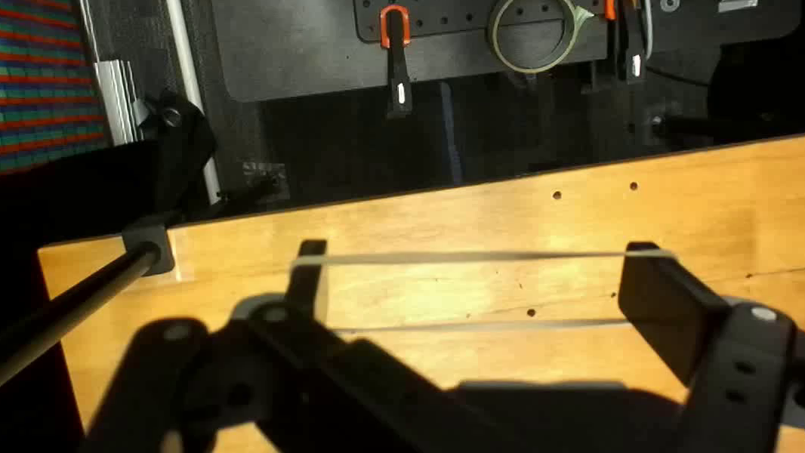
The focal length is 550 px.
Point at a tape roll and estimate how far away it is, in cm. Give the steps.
Pixel: (575, 13)
Edge pixels: (496, 4), (569, 53)
Span in the image = sqrt((569 - 496)^2 + (53 - 4)^2) = 88 px
Actual span ≈ 8.8 cm
Distance from the camera = focal length * actual span / span in the image = 550 * 8.8 / 88 = 55.0 cm
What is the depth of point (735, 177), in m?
0.592
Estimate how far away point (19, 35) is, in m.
1.113
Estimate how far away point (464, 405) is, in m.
0.081
